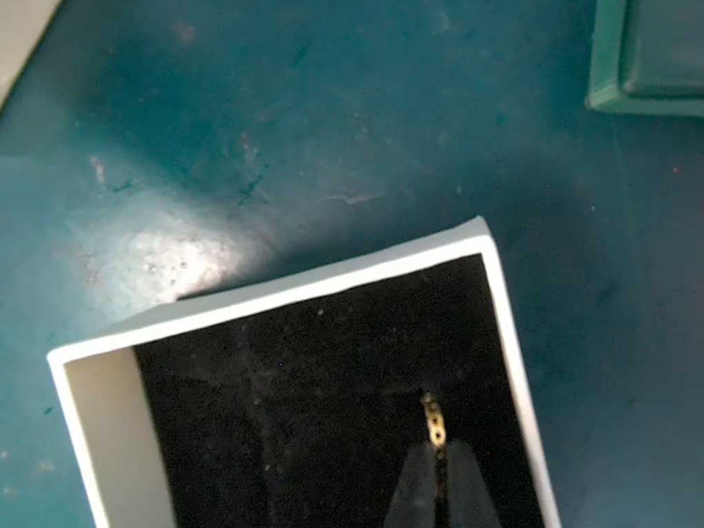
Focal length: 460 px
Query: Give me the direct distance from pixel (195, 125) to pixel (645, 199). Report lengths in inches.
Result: 4.5 inches.
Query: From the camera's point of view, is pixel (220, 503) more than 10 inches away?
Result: Nope.
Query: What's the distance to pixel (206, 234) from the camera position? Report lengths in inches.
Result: 5.0 inches.
